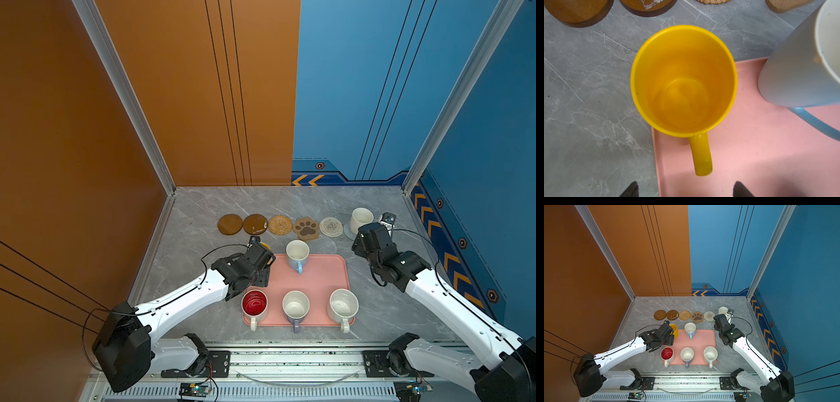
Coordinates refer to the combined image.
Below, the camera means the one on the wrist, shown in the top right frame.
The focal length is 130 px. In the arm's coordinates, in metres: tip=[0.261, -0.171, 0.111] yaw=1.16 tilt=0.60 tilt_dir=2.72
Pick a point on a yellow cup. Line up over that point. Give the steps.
Yellow cup: pixel (683, 83)
Spot straight below the gripper: (684, 161)
Gap right in the picture ≈ 0.000 m
Gap up in the picture ≈ 0.103 m
Picture right, in the arm's axes = (cos(yaw), sin(yaw)) = (cos(1.16), sin(1.16)) = (0.399, 0.917)
Picture up, in the arm's axes = (-sin(yaw), cos(yaw)) = (-0.917, 0.399)
Move = gap right × picture right + gap up × picture up = 0.000 × (0.399, 0.917) + 0.103 × (-0.917, 0.399) = (-0.094, 0.041) m
Target = tip + move = (0.261, -0.171) + (-0.094, 0.041) = (0.167, -0.130) m
Length of the move = √((-0.094)² + 0.041²) = 0.103 m
Lined up before the move (within 0.02 m)? 0.103 ≥ 0.02, so no
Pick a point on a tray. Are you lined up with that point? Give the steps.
Tray: pixel (769, 162)
Spot straight below the gripper: (684, 161)
Gap right in the picture ≈ 0.120 m
Gap up in the picture ≈ -0.001 m
Picture right, in the arm's axes = (cos(yaw), sin(yaw)) = (cos(1.16), sin(1.16)) = (0.399, 0.917)
Picture up, in the arm's axes = (-sin(yaw), cos(yaw)) = (-0.917, 0.399)
Move = gap right × picture right + gap up × picture up = 0.120 × (0.399, 0.917) + (-0.001) × (-0.917, 0.399) = (0.049, 0.110) m
Target = tip + move = (0.261, -0.171) + (0.049, 0.110) = (0.310, -0.061) m
Length of the move = √(0.049² + 0.110²) = 0.120 m
Lined up (within 0.02 m)? 0.120 ≥ 0.02, so no
